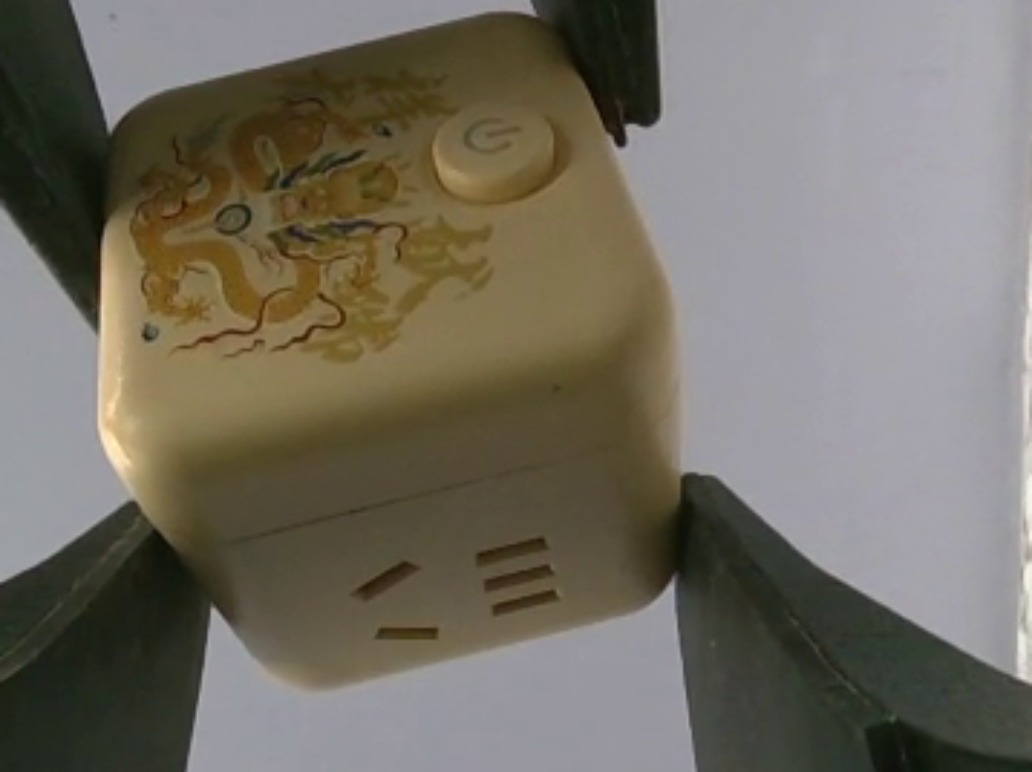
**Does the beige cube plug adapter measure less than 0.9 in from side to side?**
No

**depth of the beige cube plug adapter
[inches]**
Approx. 4.1 in

